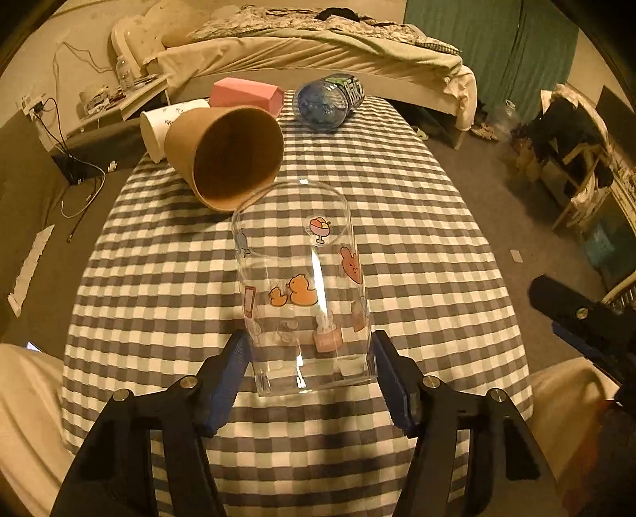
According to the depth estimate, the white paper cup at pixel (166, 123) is 8.0 in from the camera.
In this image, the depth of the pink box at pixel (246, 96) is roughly 10.2 in.
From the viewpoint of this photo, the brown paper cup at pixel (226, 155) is 8.9 in away.
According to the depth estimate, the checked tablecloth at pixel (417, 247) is 7.6 in from the camera.
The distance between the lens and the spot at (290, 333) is 4.0 in.
